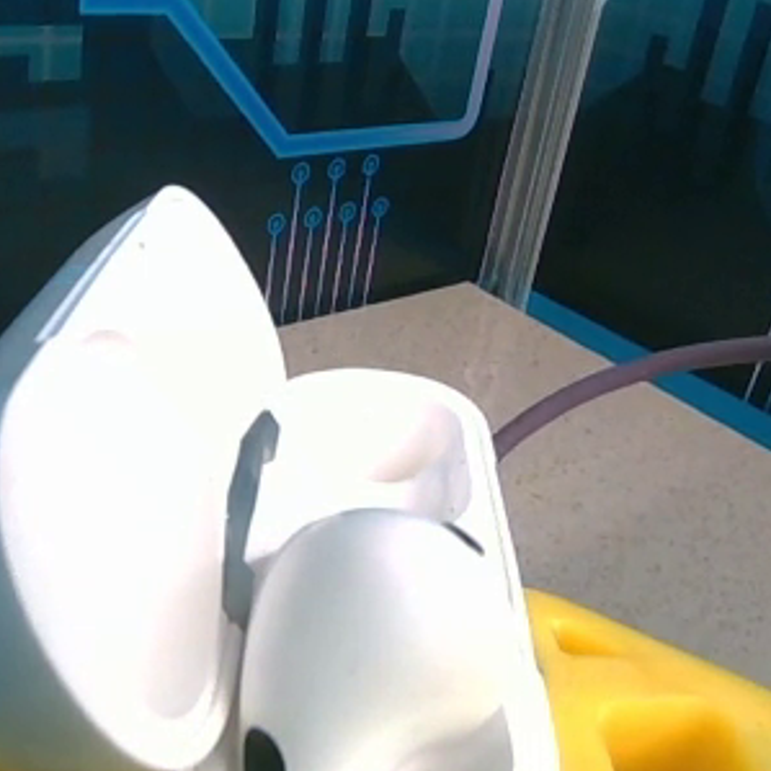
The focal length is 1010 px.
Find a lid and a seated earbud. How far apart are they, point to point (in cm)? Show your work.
Lid: at (140, 393), depth: about 7.2 cm
Seated earbud: at (380, 635), depth: about 6.2 cm
Difference in the image plane: about 2.2 cm
Depth difference = 7.2 - 6.2 = 1.0 cm
Total distance = sqrt(difference in the image plane^2 + depth difference^2) = sqrt(2.2^2 + 1.0^2) = 2.4 cm
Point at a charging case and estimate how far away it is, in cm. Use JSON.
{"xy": [88, 514], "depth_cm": 6.1}
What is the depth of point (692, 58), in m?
0.81
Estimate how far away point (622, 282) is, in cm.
90.0
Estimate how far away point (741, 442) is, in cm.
74.6
